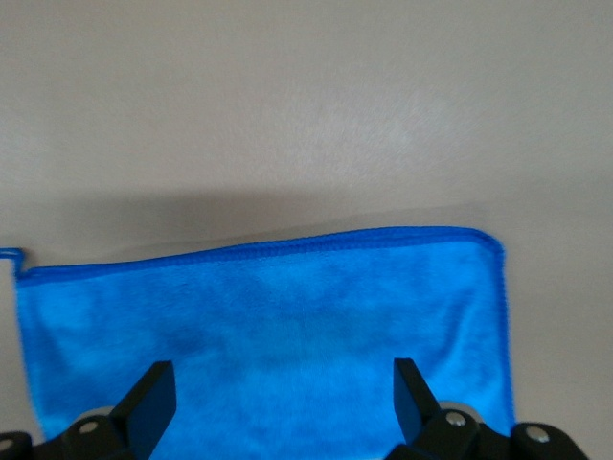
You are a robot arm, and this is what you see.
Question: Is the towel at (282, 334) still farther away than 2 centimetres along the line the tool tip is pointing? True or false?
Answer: True.

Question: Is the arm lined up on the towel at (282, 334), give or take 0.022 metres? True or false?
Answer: True.

